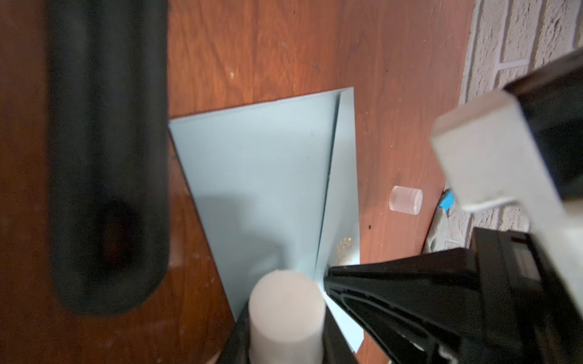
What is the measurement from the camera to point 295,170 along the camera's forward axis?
0.349 ft

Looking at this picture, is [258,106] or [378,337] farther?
[378,337]

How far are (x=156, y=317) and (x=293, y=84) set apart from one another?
0.340 ft

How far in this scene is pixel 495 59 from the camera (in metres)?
0.44

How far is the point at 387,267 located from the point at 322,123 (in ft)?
0.28

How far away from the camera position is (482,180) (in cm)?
6.0

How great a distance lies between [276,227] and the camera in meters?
0.10

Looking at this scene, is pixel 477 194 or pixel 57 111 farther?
pixel 477 194

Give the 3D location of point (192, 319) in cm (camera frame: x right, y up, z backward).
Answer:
(-3.6, -4.7, -7.9)

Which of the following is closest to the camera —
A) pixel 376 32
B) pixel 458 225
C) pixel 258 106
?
pixel 258 106

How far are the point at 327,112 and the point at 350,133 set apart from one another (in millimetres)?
31

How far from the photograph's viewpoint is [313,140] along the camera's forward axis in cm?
11.4

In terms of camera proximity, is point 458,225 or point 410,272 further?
point 458,225

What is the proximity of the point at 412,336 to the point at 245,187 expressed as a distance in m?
0.12

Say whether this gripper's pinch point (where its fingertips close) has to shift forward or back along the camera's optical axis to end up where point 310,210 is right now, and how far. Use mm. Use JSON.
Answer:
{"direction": "forward", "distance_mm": 26}

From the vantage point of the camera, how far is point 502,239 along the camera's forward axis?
107 mm

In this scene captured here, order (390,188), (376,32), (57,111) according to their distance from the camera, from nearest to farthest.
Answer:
(57,111) → (376,32) → (390,188)

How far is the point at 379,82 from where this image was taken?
16.3 cm

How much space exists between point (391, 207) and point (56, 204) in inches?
9.72

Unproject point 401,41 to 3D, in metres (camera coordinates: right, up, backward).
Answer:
(0.104, 0.125, -0.184)

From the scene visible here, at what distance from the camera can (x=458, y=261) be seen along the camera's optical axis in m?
0.10

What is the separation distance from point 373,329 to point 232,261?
0.10 m

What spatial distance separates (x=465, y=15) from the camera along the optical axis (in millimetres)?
370

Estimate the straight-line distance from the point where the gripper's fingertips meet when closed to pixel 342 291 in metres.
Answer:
0.05

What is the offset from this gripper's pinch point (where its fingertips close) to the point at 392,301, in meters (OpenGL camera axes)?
(0.054, -0.001, -0.008)

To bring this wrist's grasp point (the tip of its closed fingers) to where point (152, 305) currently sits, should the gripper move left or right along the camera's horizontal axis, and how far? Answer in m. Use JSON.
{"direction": "left", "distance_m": 0.044}

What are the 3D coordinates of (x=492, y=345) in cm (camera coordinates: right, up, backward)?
(7.4, -5.2, -7.3)
